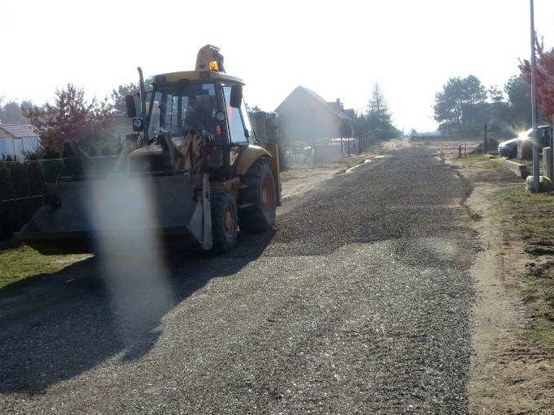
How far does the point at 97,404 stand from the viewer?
5.23 m

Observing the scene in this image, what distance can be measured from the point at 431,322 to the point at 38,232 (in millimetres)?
6094

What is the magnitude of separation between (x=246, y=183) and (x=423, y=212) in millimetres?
4450

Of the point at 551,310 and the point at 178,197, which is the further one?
the point at 178,197

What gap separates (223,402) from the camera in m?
5.11

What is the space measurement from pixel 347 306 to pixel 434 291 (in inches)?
47.3

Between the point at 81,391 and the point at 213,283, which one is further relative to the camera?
the point at 213,283

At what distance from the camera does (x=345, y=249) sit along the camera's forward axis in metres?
11.3

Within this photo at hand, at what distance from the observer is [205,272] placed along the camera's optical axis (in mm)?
10130

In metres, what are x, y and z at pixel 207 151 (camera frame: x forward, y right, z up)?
(12.13, -1.21, 0.96)

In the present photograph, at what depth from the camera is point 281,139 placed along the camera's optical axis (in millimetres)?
39849

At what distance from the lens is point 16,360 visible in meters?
6.44

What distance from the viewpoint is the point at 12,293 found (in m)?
9.78

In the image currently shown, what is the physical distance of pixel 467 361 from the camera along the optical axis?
19.0 feet

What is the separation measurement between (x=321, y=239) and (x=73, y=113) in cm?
2534

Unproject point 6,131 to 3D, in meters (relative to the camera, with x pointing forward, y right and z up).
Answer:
(57.48, -22.31, 6.25)

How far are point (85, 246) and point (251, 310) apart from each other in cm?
376

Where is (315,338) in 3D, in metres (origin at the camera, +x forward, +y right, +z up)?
(6.55, 0.36, -1.22)

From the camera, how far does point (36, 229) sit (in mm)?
10500

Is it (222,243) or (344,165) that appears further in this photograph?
(344,165)

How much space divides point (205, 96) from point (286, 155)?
30347 mm

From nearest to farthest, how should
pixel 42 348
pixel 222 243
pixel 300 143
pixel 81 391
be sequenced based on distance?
1. pixel 81 391
2. pixel 42 348
3. pixel 222 243
4. pixel 300 143

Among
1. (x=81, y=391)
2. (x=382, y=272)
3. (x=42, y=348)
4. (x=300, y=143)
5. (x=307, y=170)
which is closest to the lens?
(x=81, y=391)
